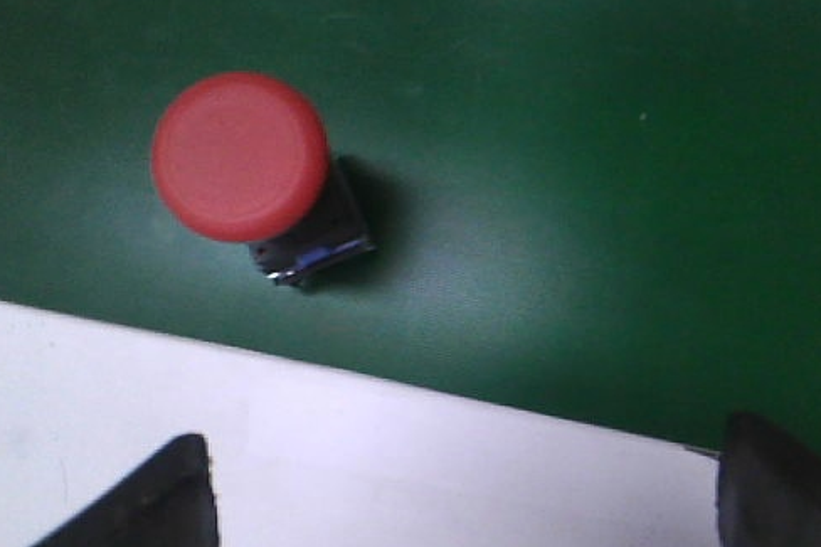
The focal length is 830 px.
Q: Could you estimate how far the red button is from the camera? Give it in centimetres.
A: Approximately 18.1 centimeters.
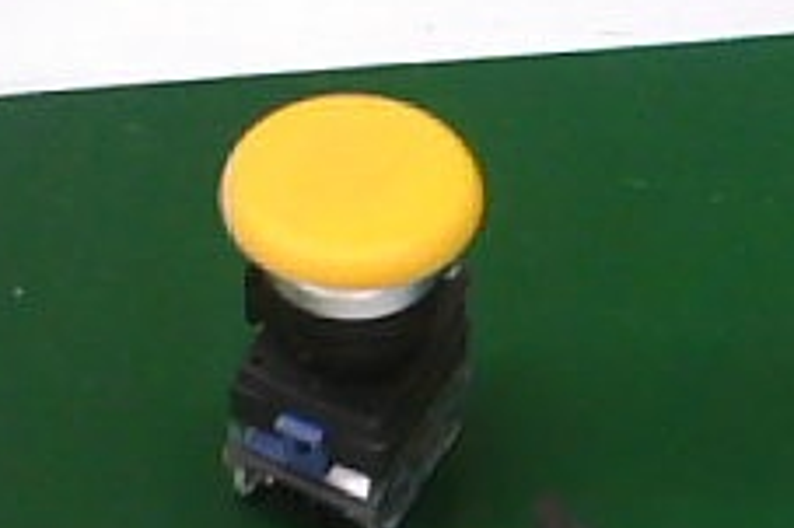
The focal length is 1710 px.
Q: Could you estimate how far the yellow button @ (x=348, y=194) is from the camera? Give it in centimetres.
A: Approximately 24.5 centimeters.
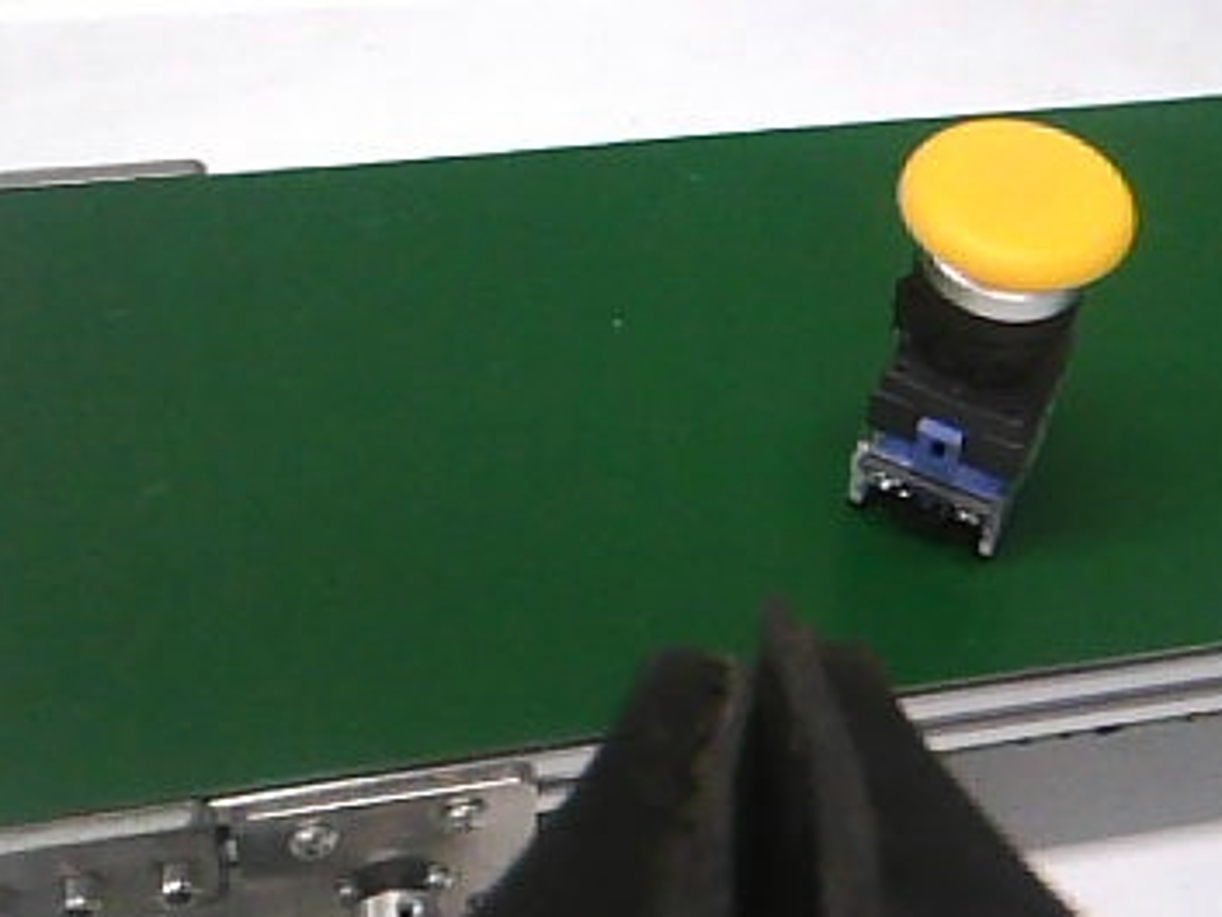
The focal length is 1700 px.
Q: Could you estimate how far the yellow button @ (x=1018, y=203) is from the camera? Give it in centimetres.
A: Approximately 26.6 centimeters.
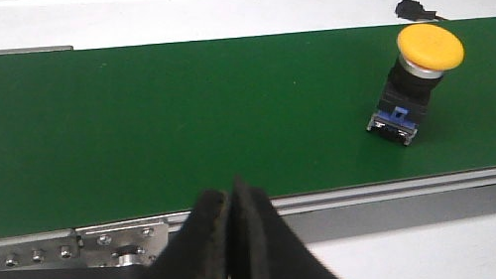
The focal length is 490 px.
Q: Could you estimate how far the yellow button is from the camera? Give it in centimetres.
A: Approximately 28.6 centimeters.
